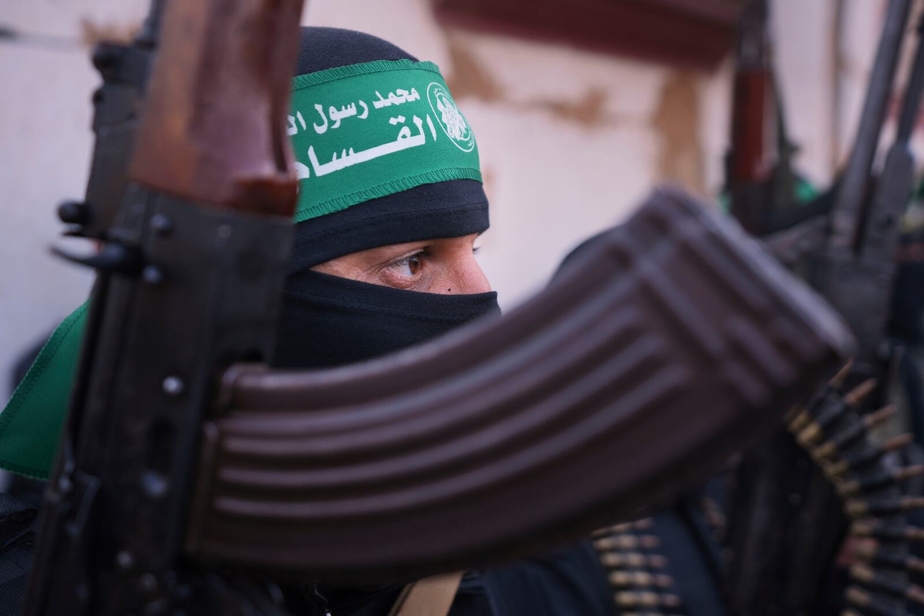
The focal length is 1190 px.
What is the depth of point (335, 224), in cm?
79.1
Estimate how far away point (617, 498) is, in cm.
53.7
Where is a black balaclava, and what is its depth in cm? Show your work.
Location: (362, 227)
Endpoints: (368, 357), (376, 38)
Apparent size = sqrt((376 - 368)**2 + (357 - 38)**2) = 319 px
Physical size ~ 21.2 cm
Distance from the camera = focal length * physical size / apparent size = 1190 * 21.2 / 319 = 79.1 cm
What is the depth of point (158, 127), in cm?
59.9
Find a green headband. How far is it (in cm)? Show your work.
Location: (375, 134)
Endpoints: (294, 147), (464, 119)
Apparent size = sqrt((464 - 294)**2 + (147 - 119)**2) = 172 px
Physical size ~ 11.9 cm
Distance from the camera = focal length * physical size / apparent size = 1190 * 11.9 / 172 = 82.3 cm
